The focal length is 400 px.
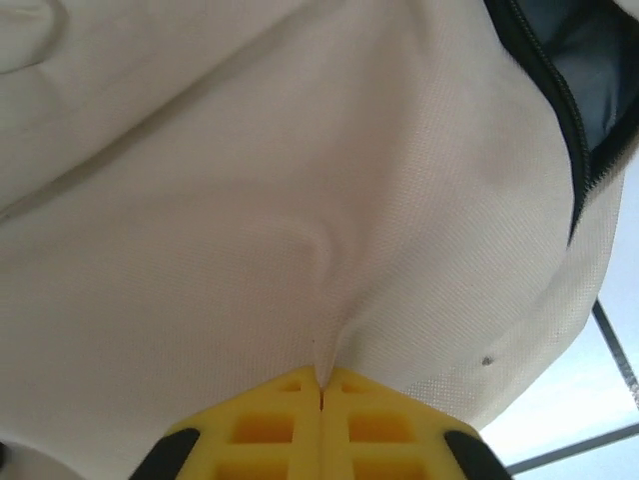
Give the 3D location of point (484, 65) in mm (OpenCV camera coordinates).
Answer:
(48, -50, 112)

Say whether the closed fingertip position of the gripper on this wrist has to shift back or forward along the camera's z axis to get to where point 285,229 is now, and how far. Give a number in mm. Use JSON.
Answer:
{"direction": "forward", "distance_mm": 32}

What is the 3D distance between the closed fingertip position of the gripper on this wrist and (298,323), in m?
0.029

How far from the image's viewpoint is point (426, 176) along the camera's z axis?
10.1 cm

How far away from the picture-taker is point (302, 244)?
0.123 meters

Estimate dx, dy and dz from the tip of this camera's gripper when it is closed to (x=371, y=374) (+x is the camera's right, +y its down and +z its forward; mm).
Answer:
(12, -1, 4)

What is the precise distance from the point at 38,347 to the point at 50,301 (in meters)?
0.017

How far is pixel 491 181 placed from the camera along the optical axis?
100 mm

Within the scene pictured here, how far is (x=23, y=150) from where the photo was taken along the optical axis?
0.142 metres

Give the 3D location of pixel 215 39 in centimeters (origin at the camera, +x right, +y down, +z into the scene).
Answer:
(-3.5, -6.9, 13.4)

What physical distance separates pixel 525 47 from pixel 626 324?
0.350 ft

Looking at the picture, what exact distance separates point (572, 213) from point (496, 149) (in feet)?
0.098

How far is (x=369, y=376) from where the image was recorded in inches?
3.86

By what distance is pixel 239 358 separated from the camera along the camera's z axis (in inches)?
4.93

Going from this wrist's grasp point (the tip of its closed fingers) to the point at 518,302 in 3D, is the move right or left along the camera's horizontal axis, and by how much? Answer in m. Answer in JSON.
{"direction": "right", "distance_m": 0.051}

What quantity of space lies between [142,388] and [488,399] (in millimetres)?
113

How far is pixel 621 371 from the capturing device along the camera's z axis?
5.73 inches

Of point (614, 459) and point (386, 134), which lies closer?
point (386, 134)

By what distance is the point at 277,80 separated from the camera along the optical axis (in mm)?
136

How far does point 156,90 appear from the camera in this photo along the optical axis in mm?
139

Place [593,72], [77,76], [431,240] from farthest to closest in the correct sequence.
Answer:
[77,76] > [593,72] > [431,240]

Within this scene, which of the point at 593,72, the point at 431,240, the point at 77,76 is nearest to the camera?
the point at 431,240

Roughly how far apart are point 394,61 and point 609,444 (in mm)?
158

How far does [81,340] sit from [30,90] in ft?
0.306

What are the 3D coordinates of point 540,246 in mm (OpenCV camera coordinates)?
(58, 1, 102)

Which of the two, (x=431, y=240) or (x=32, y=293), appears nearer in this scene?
(x=431, y=240)

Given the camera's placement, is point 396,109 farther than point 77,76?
No
